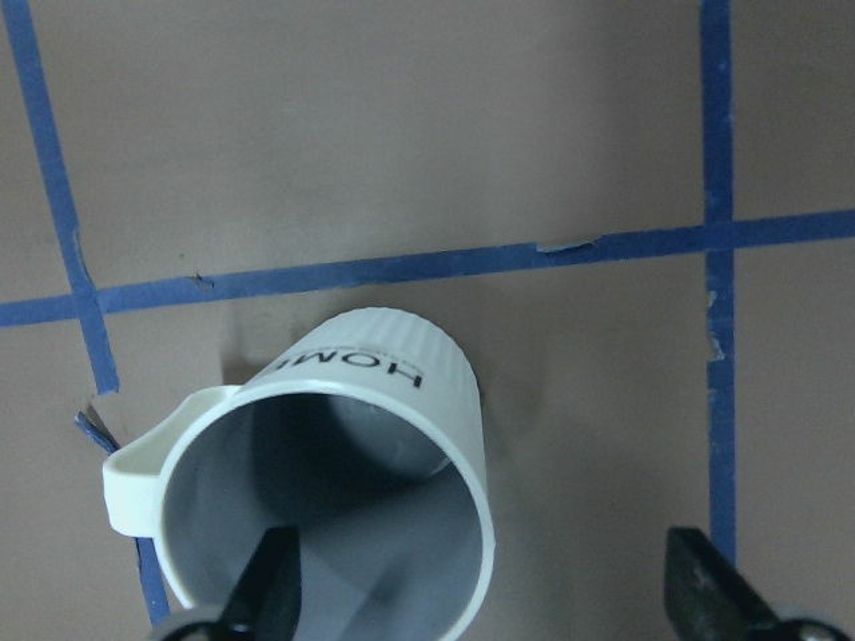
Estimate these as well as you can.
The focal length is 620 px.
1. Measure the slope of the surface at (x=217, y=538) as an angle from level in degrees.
90
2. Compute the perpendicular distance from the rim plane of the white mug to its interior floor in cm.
9.4
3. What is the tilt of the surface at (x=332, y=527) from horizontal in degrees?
84
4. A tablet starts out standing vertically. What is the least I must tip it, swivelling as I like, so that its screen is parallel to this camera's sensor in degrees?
76
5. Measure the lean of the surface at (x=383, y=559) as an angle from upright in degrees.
6
